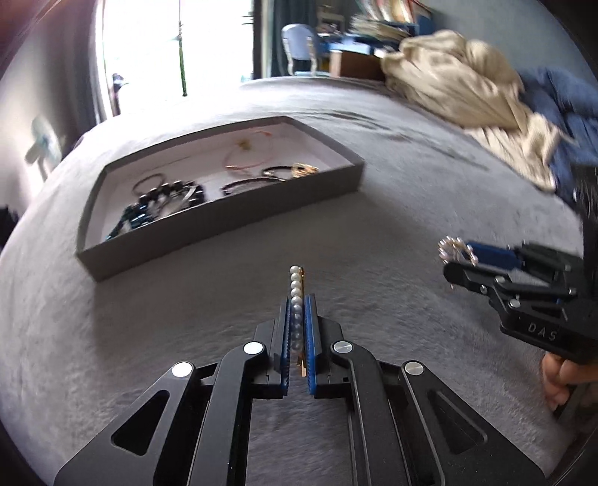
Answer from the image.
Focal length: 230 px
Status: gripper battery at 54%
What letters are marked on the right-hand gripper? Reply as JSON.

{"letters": "DAS"}

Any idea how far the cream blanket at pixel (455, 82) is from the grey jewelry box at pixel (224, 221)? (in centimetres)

99.9 cm

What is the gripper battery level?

54%

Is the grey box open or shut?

The grey box is open, with its contents showing.

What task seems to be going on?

Two grippers seem to be sorting small accessories into or out of a box on a bed.

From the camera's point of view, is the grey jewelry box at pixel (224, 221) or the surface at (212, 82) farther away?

the surface at (212, 82)

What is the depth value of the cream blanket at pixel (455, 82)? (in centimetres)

56.6 cm

